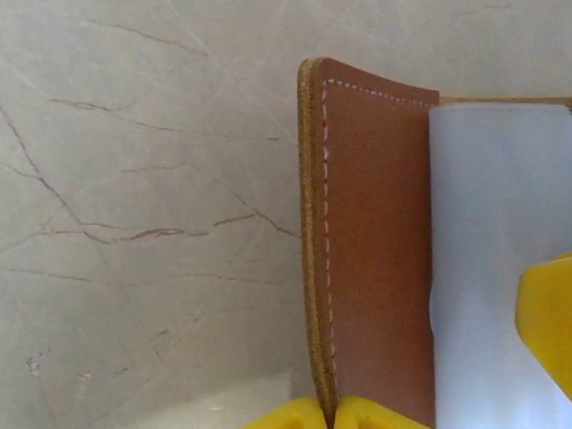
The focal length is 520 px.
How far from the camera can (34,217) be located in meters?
0.106

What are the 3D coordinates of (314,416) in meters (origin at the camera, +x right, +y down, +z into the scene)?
(0.005, 0.032, 0.081)

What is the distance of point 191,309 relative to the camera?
0.116m

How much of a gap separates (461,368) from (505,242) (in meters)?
0.037

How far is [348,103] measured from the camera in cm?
10.6

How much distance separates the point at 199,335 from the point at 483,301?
0.077 m

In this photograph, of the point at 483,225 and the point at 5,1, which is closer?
the point at 5,1

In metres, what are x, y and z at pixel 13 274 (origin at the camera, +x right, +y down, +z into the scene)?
(-0.054, 0.012, 0.105)

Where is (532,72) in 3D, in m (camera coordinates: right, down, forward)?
(0.068, -0.039, 0.138)

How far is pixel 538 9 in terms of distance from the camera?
5.41 inches

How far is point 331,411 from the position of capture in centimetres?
8.5

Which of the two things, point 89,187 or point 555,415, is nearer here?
point 89,187

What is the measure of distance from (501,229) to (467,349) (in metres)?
0.035

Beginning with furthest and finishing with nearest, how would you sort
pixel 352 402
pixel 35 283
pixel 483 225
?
pixel 483 225
pixel 35 283
pixel 352 402

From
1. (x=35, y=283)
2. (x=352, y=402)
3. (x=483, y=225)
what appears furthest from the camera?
(x=483, y=225)

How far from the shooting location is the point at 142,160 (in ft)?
0.364

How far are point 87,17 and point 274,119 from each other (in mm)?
43

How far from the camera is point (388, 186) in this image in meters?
0.121

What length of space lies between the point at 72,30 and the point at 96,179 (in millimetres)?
30

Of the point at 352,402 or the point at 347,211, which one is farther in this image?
the point at 347,211

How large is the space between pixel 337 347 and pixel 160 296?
40 mm

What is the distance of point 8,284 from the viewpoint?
10.5 cm

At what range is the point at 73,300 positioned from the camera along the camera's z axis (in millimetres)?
109
